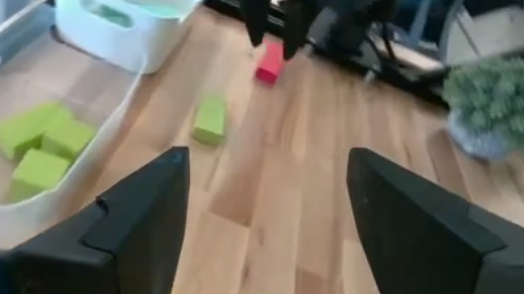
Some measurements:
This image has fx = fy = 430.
If only the gripper can be moved, which way, right or left, should it go in the camera image to line up with the yellow-green cube at column 19, row 131?
Left.
Should a rope on the yellow-green block at column 69, row 135 be pulled leftwards to centre it in the frame?
No.
